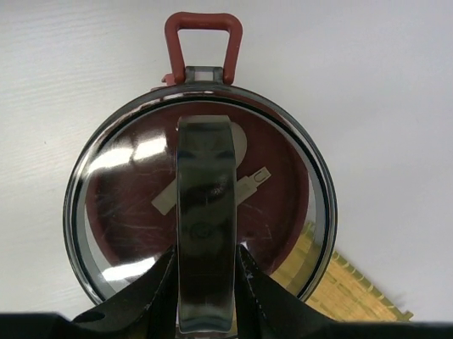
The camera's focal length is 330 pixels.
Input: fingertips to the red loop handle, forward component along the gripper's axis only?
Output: Around 9.2 centimetres to go.
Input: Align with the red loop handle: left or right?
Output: Confirmed: left.
